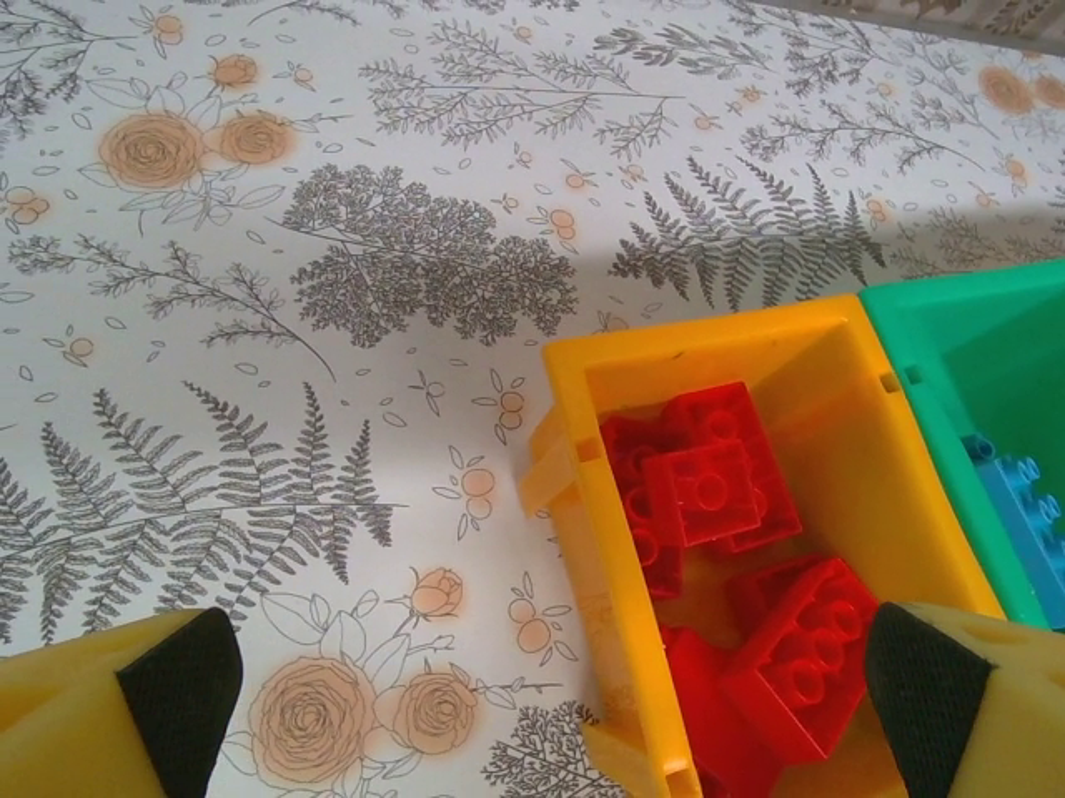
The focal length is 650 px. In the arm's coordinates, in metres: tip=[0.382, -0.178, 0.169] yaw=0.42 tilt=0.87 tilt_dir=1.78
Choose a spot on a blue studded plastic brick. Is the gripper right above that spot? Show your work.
Blue studded plastic brick: pixel (1007, 477)
Spot straight below the gripper: (447, 657)
Gap right in the image ≈ 0.210 m
Gap up in the image ≈ 0.063 m
Image right, in the arm's axes = (cos(yaw), sin(yaw)) = (cos(0.42), sin(0.42)) = (0.913, 0.408)
Image up, in the arm's axes = (-sin(yaw), cos(yaw)) = (-0.408, 0.913)
Move = gap right × image right + gap up × image up = 0.210 × (0.913, 0.408) + 0.063 × (-0.408, 0.913) = (0.166, 0.143) m
Goal = tip + move = (0.382, -0.178) + (0.166, 0.143) = (0.548, -0.035) m
Distance to move = √(0.166² + 0.143²) = 0.219 m
Lined up (within 0.02 m)? 0.219 ≥ 0.02, so no
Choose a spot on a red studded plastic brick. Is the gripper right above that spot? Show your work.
Red studded plastic brick: pixel (792, 680)
Spot straight below the gripper: (447, 657)
Gap right in the image ≈ 0.102 m
Gap up in the image ≈ -0.009 m
Image right, in the arm's axes = (cos(yaw), sin(yaw)) = (cos(0.42), sin(0.42)) = (0.913, 0.408)
Image up, in the arm's axes = (-sin(yaw), cos(yaw)) = (-0.408, 0.913)
Move = gap right × image right + gap up × image up = 0.102 × (0.913, 0.408) + (-0.009) × (-0.408, 0.913) = (0.097, 0.033) m
Goal = tip + move = (0.382, -0.178) + (0.097, 0.033) = (0.479, -0.145) m
Distance to move = √(0.097² + 0.033²) = 0.102 m
Lined up (within 0.02 m)? 0.102 ≥ 0.02, so no
